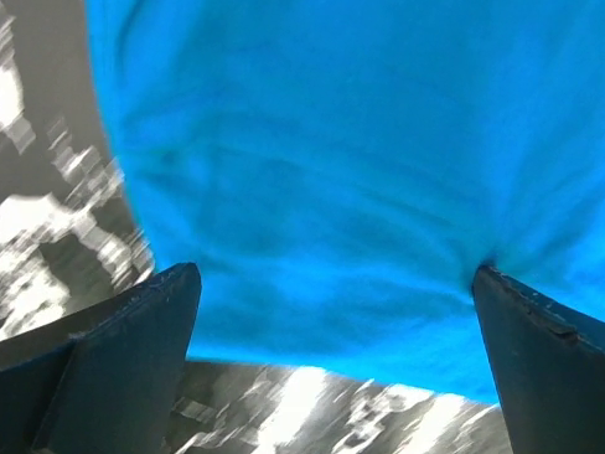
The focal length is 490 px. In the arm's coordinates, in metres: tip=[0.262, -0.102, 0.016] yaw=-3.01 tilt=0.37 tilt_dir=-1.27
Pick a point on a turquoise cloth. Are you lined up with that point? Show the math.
Turquoise cloth: at (360, 108)
Spot straight below the gripper: (336, 275)
Offset right in the image ≈ 0.006 m
Offset up in the image ≈ 0.053 m
Image right, in the arm's axes = (cos(yaw), sin(yaw)) = (cos(-3.01), sin(-3.01)) = (-0.991, -0.131)
Image up, in the arm's axes = (-sin(yaw), cos(yaw)) = (0.131, -0.991)
Move = offset right · image right + offset up · image up = 0.006 · (-0.991, -0.131) + 0.053 · (0.131, -0.991) = (0.001, -0.053) m
New position = tip + move = (0.262, -0.102) + (0.001, -0.053) = (0.263, -0.155) m
Length of the move = √(0.001² + (-0.053)²) = 0.053 m
Lined up (within 0.02 m)? 0.053 ≥ 0.02, so no
